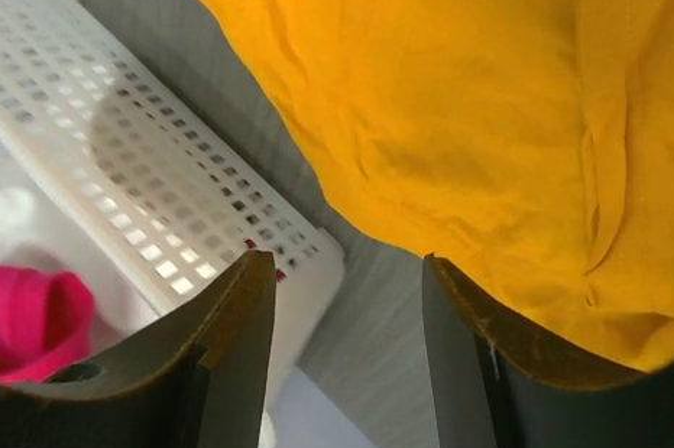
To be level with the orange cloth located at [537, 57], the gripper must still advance 6.8 centimeters.
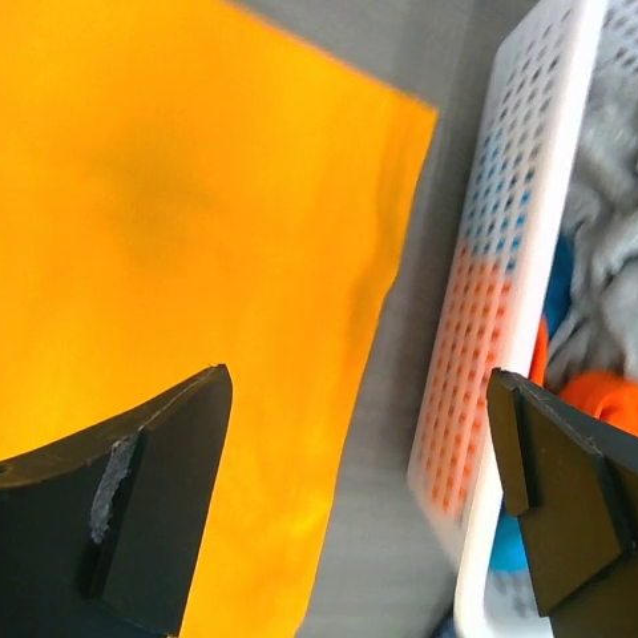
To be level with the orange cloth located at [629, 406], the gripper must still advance 3.5 centimeters.
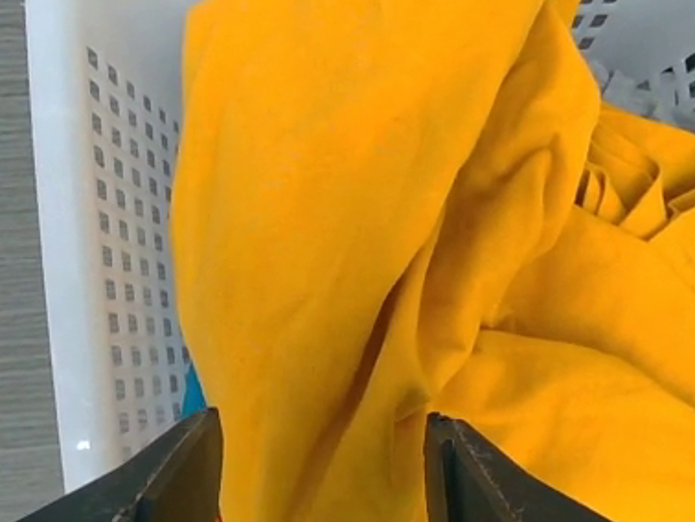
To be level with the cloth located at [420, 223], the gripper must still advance 4.7 centimeters.
